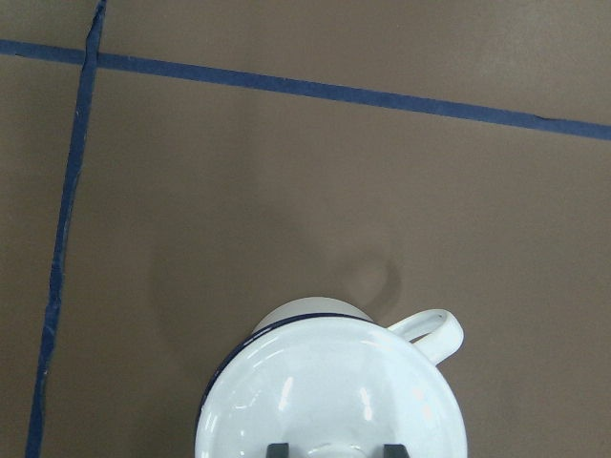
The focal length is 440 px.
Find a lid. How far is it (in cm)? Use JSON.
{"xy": [336, 385], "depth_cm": 16.5}
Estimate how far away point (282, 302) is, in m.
0.290
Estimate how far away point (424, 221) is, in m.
0.290
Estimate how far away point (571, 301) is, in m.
0.291
